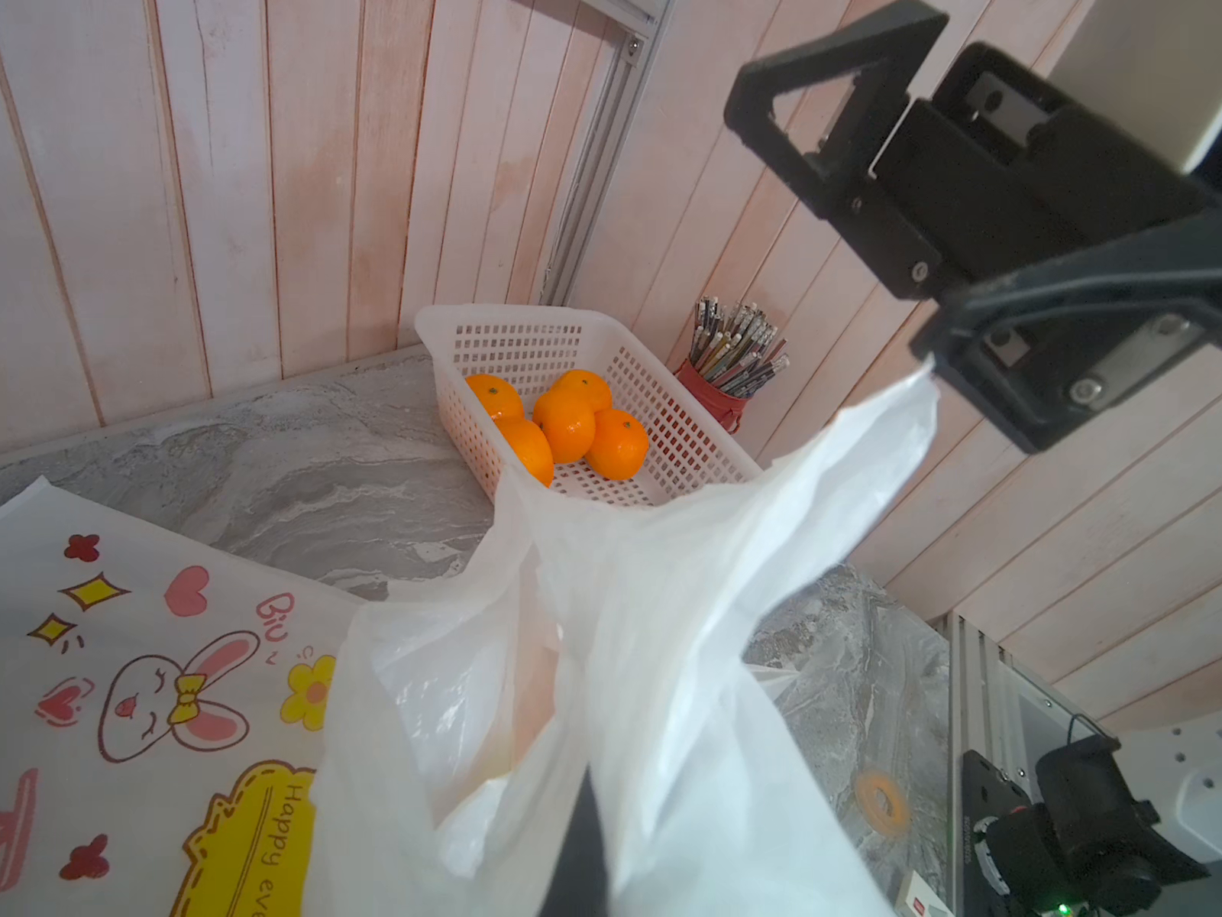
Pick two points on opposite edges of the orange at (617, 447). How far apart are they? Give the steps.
Physical size ~ 6.8 cm
Edges: (610, 478), (626, 413)
Size in the image = sqrt((626 - 610)**2 + (478 - 413)**2) = 67 px
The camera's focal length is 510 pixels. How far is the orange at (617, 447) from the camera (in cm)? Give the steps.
Depth = focal length * physical size / size in the image = 510 * 6.8 / 67 = 51.8 cm
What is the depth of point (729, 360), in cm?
58.3
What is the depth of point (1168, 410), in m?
0.525
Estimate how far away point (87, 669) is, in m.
0.284
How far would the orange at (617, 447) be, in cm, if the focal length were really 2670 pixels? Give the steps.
Depth = focal length * physical size / size in the image = 2670 * 6.8 / 67 = 271.0 cm
